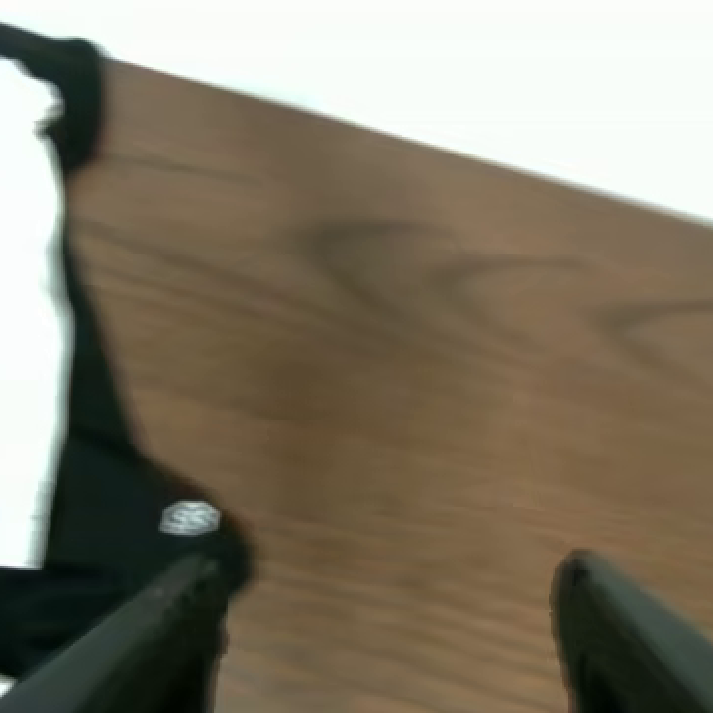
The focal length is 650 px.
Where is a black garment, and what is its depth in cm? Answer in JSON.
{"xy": [10, 614], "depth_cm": 26.4}
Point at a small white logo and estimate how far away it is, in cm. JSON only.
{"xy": [191, 517], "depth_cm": 30.1}
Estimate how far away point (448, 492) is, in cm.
34.7
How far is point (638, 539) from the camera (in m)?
0.361
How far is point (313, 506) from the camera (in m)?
0.329
